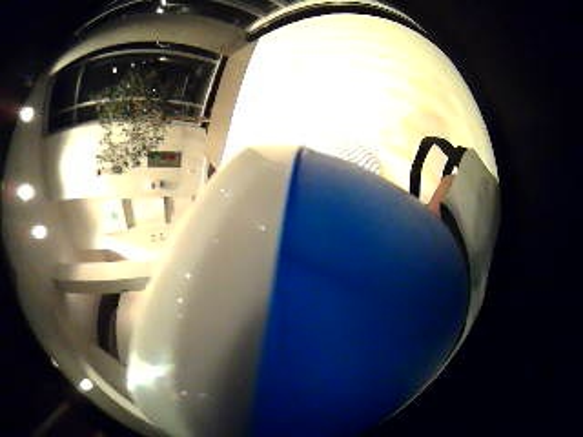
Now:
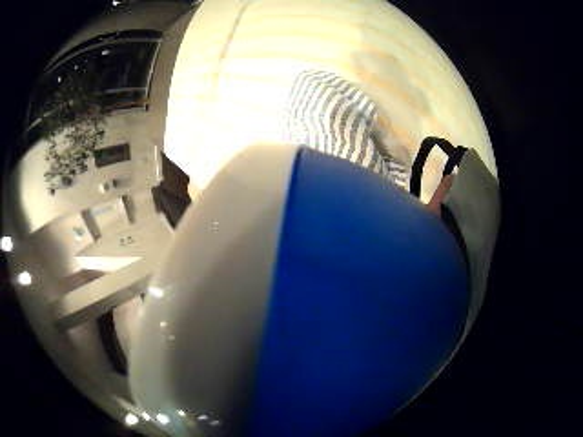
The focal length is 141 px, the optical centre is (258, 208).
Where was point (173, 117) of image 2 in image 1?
[233, 144]
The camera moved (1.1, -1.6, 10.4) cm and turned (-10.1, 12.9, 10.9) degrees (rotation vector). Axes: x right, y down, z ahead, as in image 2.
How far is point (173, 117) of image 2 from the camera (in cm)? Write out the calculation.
Match in image 1: (233, 144)
Lens distortion: too large to triangulate
Estimated depth ≈ 48.9 cm
